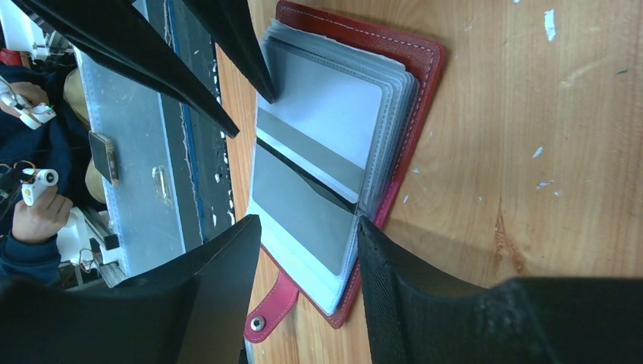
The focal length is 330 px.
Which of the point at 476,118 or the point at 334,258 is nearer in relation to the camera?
the point at 476,118

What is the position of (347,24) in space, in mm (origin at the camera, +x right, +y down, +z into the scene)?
(13, -68, 142)

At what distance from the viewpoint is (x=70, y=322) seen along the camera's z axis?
4.1cm

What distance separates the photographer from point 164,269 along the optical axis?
0.086m

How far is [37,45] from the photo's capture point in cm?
74.2

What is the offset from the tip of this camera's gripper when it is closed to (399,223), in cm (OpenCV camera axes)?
(4.3, 0.0, 0.1)

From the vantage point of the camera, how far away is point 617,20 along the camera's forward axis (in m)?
0.086

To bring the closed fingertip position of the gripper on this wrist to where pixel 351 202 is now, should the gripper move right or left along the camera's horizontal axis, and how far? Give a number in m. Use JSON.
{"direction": "right", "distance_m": 0.021}

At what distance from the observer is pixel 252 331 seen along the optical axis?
221 millimetres

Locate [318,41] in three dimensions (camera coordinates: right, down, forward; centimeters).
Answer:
(0.0, -6.2, 14.6)

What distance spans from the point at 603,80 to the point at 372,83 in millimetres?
70

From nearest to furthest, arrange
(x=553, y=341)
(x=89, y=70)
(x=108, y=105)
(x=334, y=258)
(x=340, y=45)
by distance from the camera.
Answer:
(x=553, y=341)
(x=340, y=45)
(x=334, y=258)
(x=108, y=105)
(x=89, y=70)

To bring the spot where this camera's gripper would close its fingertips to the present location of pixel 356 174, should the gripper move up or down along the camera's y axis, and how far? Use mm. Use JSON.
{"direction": "up", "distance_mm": 22}

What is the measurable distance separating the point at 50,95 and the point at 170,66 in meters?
0.987

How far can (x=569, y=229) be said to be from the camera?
0.102 m

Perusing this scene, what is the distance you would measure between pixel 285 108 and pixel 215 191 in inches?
5.78

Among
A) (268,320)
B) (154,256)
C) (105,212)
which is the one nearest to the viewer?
(268,320)

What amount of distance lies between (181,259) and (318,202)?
0.086 m

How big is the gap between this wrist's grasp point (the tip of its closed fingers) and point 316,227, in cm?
2.6

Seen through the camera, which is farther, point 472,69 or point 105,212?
point 105,212

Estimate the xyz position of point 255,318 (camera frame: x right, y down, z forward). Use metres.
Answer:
(-0.043, 0.094, 0.222)

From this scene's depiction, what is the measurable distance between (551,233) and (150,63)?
5.99 inches

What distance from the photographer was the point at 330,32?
14.9cm

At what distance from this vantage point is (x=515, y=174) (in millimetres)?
111

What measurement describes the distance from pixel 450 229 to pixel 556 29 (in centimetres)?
7.6

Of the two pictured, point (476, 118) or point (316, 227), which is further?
point (316, 227)

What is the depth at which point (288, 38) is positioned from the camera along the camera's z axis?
0.158 m
